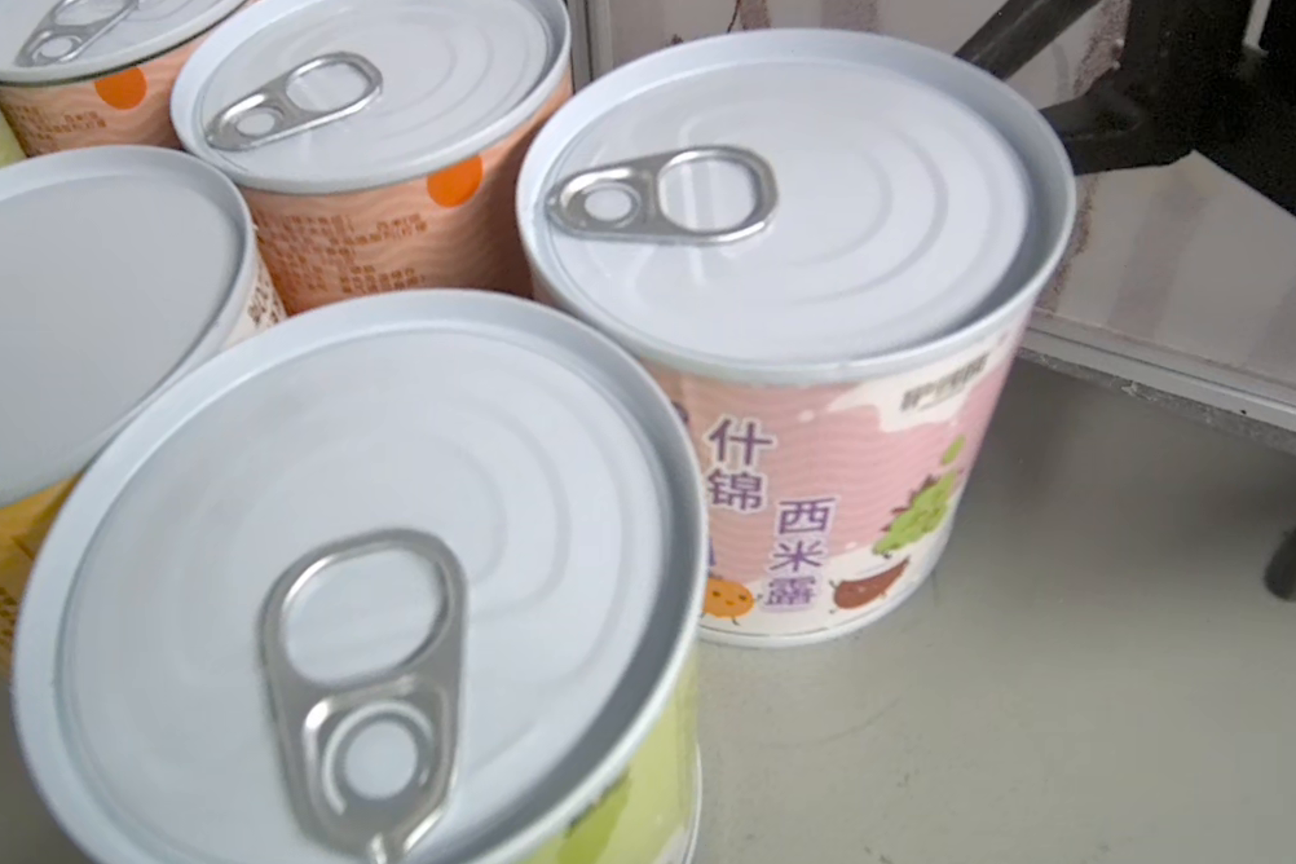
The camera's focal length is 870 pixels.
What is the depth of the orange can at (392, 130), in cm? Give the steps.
True size ≈ 6.3 cm
Edge pixels: (186, 147), (544, 119)
Size in the image = √((544 - 186)² + (147 - 119)²) = 359 px
Depth = focal length · true size / size in the image = 870 · 6.3 / 359 = 15.3 cm
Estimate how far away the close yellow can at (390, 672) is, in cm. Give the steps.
True size ≈ 6.9 cm
Edge pixels: (14, 664), (692, 679)
Size in the image = √((692 - 14)² + (679 - 664)²) = 678 px
Depth = focal length · true size / size in the image = 870 · 6.9 / 678 = 8.9 cm
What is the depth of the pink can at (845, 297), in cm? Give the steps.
True size ≈ 6.1 cm
Edge pixels: (663, 385), (1073, 189)
Size in the image = √((1073 - 663)² + (385 - 189)²) = 454 px
Depth = focal length · true size / size in the image = 870 · 6.1 / 454 = 11.7 cm
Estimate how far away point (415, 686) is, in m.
0.084
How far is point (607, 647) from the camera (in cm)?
8.4
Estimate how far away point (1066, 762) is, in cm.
12.9
